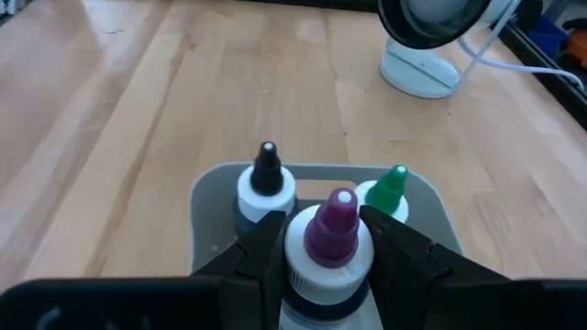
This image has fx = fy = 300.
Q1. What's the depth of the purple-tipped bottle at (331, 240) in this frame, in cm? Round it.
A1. 8 cm

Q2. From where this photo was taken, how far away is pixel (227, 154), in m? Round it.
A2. 0.28 m

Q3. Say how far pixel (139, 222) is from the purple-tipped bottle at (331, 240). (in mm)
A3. 197 mm

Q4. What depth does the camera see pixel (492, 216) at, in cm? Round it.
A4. 26 cm

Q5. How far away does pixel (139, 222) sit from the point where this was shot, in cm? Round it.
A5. 22 cm

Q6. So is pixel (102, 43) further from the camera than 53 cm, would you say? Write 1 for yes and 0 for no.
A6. 0

